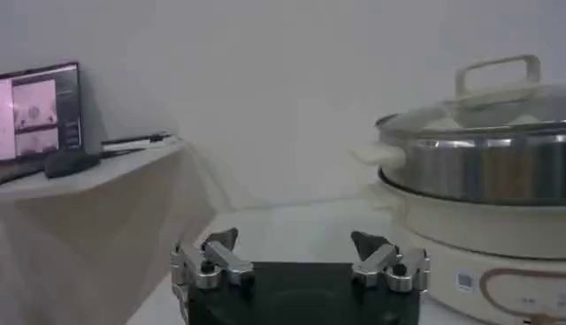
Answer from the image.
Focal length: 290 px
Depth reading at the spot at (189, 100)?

765 millimeters

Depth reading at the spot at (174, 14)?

719 millimeters

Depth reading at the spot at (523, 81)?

614 millimeters

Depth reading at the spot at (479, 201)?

278 millimeters

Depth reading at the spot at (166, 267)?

891 millimeters

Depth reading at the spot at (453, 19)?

608 millimeters

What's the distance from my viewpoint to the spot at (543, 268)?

271 millimeters

